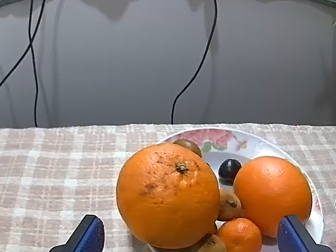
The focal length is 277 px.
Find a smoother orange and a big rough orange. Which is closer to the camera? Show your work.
Smoother orange: pixel (273, 194), depth ≈ 21.0 cm
Big rough orange: pixel (166, 194), depth ≈ 16.2 cm
Compare the depths: 16.2 < 21.0
Answer: big rough orange
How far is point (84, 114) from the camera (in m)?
0.479
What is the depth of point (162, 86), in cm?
48.0
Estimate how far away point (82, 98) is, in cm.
45.6
